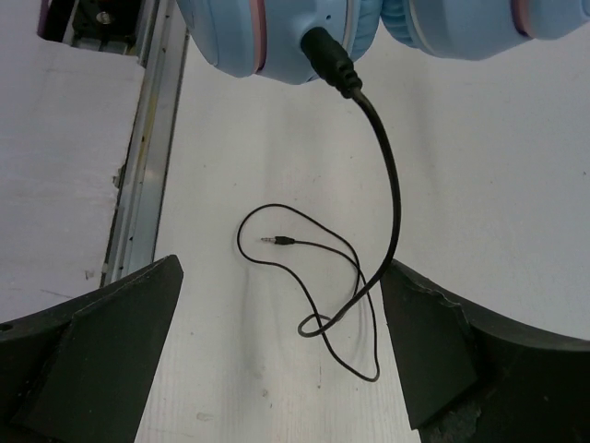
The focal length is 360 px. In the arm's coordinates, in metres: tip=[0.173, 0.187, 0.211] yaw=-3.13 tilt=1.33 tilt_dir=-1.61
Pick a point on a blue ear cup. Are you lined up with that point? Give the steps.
Blue ear cup: pixel (370, 13)
Spot straight below the gripper: (243, 335)
Gap right in the picture ≈ 0.011 m
Gap up in the picture ≈ 0.050 m
Picture right, in the arm's axes = (cos(yaw), sin(yaw)) = (cos(-3.13), sin(-3.13)) = (-1.000, -0.012)
Picture up, in the arm's axes = (-sin(yaw), cos(yaw)) = (0.012, -1.000)
Move = gap right × picture right + gap up × picture up = 0.011 × (-1.000, -0.012) + 0.050 × (0.012, -1.000) = (-0.010, -0.050) m
Target = tip + move = (0.173, 0.187) + (-0.010, -0.050) = (0.163, 0.137) m
Distance to move = √((-0.010)² + (-0.050)²) = 0.051 m
Lined up (within 0.02 m)? 0.051 ≥ 0.02, so no
